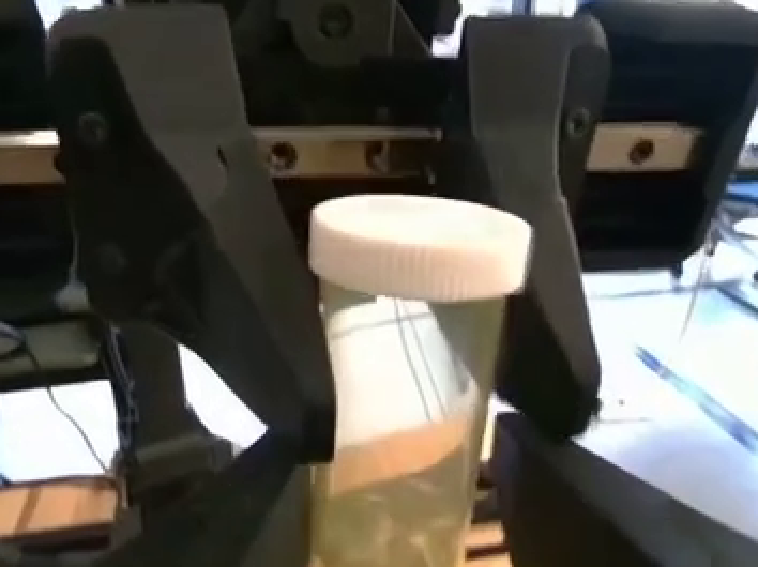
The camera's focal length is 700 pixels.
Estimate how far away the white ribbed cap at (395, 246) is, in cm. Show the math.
Real size ≈ 2.7 cm
Endpoints: (311, 239), (527, 257)
Size in the image = √((527 − 311)² + (257 − 239)²) = 217 px
Distance from the camera = focal length × real size ÷ size in the image = 700 × 2.7 ÷ 217 = 8.7 cm
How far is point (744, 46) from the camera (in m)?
0.15
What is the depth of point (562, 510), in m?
0.08
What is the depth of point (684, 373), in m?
2.66
